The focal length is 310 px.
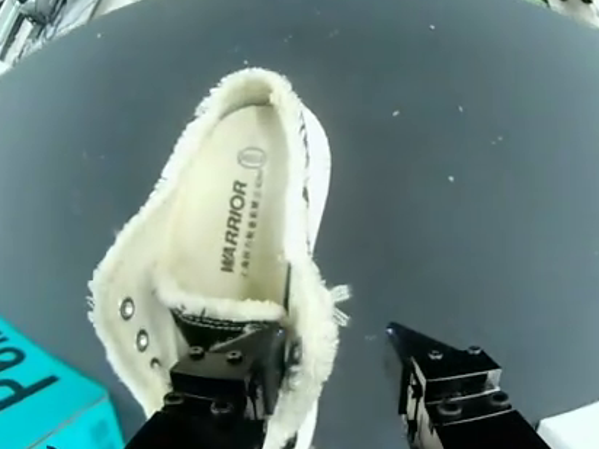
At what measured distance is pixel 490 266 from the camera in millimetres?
166

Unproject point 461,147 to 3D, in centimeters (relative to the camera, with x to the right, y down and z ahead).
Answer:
(10.0, -4.8, 16.9)

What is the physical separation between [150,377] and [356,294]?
0.12 metres

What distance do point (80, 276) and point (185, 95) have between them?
6.97 inches

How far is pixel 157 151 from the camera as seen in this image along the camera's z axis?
0.663ft

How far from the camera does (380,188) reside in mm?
177

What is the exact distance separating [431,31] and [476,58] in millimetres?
38

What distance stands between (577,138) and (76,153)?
415mm

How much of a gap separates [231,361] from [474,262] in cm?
15.4

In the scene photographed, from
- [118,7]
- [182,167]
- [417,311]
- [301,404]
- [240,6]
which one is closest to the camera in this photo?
[301,404]

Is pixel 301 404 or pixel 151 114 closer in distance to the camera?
pixel 301 404

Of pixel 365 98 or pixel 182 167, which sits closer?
pixel 182 167

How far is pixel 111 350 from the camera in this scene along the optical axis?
0.321 ft

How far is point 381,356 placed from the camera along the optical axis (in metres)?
0.18

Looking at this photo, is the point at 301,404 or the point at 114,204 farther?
the point at 114,204

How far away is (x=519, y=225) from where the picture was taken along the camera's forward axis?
0.531 feet

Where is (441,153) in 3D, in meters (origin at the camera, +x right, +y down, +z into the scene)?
(0.086, -0.044, 0.171)

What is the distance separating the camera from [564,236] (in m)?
0.15

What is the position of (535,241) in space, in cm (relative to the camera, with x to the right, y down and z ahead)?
(15.5, 1.3, 16.0)

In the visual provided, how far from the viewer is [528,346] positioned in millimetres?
159

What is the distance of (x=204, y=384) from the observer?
0.07 m

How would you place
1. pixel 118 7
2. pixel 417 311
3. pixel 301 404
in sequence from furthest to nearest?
pixel 118 7 > pixel 417 311 > pixel 301 404

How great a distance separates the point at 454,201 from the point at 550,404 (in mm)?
194
